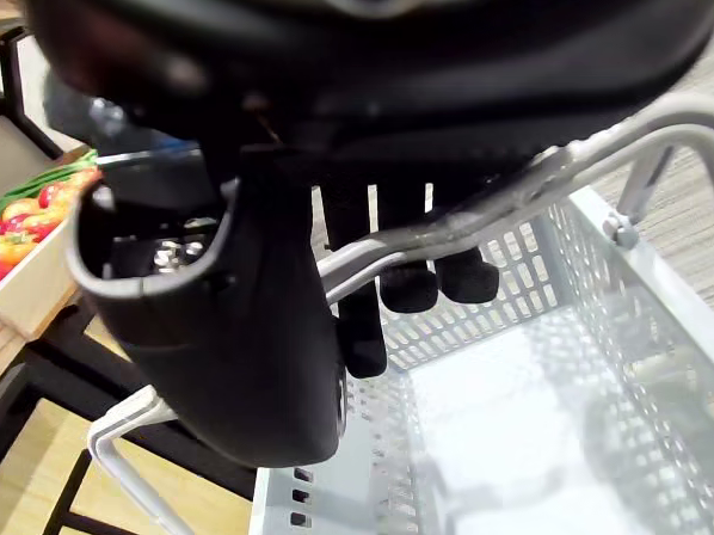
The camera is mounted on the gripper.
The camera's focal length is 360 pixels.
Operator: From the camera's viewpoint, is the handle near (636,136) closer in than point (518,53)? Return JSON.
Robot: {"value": false}
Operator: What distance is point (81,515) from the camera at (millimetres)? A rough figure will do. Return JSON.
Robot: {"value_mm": 422}
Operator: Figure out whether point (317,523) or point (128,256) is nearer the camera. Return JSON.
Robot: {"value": "point (128,256)"}
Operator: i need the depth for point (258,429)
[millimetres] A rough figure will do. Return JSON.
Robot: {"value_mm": 81}
